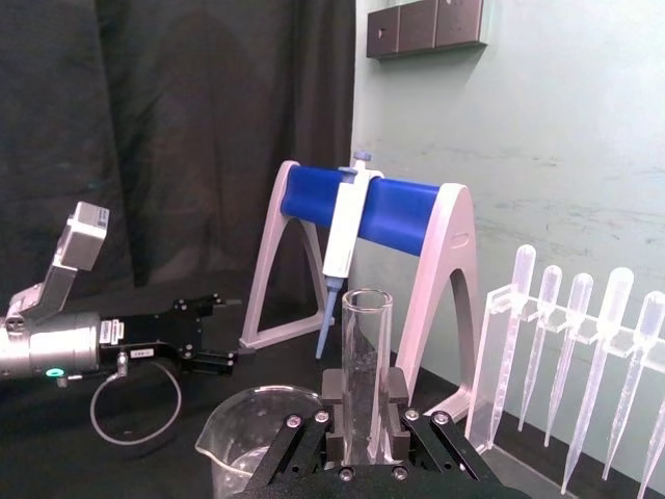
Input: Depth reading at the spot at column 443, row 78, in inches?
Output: ~31 in.
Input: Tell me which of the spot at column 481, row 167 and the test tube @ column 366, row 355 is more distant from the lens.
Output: The spot at column 481, row 167.
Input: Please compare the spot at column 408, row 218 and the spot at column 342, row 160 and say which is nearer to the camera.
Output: The spot at column 408, row 218.
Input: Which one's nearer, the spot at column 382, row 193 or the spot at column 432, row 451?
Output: The spot at column 432, row 451.
